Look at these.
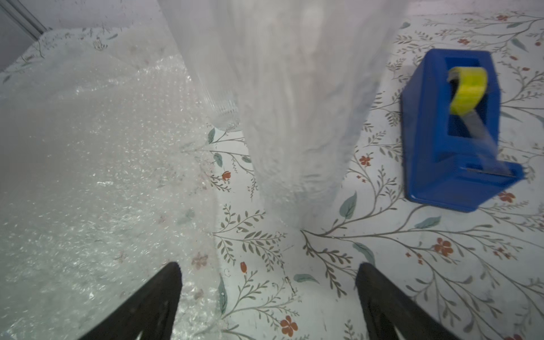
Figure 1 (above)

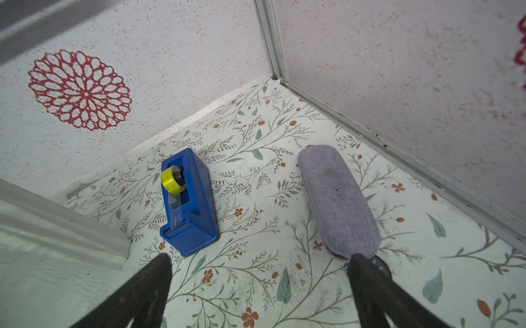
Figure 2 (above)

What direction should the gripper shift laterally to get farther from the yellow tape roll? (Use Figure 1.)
left

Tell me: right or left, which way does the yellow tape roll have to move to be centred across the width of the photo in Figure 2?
right

